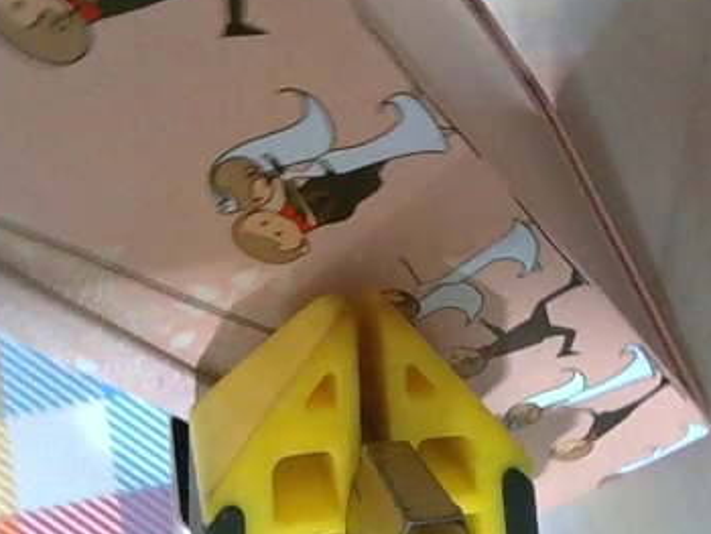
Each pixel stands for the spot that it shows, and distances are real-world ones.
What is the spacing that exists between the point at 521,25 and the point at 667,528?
22.9 cm

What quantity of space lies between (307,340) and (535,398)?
7.5 cm

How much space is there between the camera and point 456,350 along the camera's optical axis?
162 mm

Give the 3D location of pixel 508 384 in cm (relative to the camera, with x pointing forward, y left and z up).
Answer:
(17.5, -3.4, -2.6)

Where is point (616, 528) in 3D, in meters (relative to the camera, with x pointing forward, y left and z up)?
(0.354, -0.121, -0.121)

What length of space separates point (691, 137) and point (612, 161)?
0.065 meters

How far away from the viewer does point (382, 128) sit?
12.0 cm

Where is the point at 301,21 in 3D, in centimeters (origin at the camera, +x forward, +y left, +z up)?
(10.7, 0.7, 3.2)

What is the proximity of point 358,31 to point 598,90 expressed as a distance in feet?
0.646

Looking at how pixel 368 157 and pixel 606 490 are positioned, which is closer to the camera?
pixel 368 157

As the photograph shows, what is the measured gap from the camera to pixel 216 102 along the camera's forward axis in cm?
11.3

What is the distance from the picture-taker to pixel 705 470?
9.52 inches

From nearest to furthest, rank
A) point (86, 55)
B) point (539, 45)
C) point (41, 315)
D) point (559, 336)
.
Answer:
point (86, 55) → point (41, 315) → point (559, 336) → point (539, 45)

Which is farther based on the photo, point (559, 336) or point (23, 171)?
point (559, 336)

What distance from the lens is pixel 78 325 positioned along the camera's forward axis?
0.139 metres

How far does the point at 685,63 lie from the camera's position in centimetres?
21.1

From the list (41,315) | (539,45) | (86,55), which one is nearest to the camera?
(86,55)

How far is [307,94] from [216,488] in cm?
5.8

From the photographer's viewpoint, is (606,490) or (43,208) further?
(606,490)

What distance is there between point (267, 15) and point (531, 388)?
0.107 metres

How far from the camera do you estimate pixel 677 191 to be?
229 millimetres

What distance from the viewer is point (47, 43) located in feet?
0.343

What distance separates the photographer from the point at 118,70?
0.354 feet
